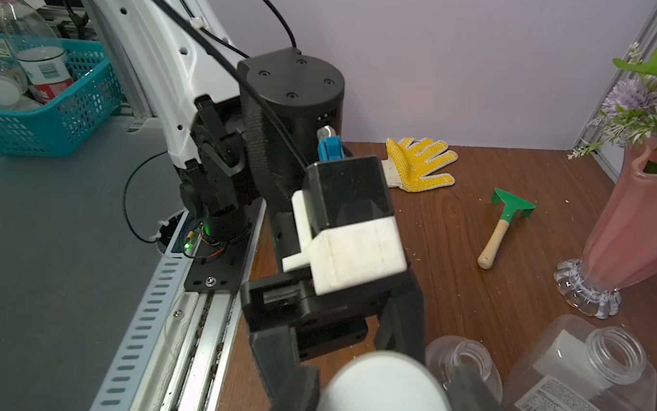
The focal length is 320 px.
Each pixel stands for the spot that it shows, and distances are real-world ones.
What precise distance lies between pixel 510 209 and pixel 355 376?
1.767ft

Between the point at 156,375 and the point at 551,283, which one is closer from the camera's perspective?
the point at 156,375

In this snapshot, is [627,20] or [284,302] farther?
[627,20]

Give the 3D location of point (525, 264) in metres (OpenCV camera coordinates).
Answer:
(0.322, 0.090, 0.491)

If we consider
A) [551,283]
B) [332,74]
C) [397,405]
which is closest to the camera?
[397,405]

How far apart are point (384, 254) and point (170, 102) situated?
1.036 feet

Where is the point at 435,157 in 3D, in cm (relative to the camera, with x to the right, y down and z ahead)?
(23.1, -9.5, 66.2)

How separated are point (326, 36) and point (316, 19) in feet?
0.102

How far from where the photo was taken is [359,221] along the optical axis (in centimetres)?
13.7

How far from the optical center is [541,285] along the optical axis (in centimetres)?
46.5

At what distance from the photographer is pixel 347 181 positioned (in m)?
0.140

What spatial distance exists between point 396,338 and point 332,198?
102 mm

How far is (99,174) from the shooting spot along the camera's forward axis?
2.127 feet

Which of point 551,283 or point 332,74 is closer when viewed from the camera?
point 332,74

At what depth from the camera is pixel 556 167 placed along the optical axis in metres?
0.663

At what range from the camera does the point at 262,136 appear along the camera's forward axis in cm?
21.3

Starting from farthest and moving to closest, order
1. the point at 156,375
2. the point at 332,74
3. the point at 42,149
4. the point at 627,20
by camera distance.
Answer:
the point at 42,149
the point at 627,20
the point at 156,375
the point at 332,74

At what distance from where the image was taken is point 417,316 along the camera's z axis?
19.0cm

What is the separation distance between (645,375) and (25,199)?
33.63 inches

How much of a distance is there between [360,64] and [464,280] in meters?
0.428

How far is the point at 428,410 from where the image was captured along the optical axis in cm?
7.5

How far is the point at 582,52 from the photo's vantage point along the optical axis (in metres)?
0.578

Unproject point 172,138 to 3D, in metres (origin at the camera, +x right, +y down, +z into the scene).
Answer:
(-0.174, -0.072, 0.396)
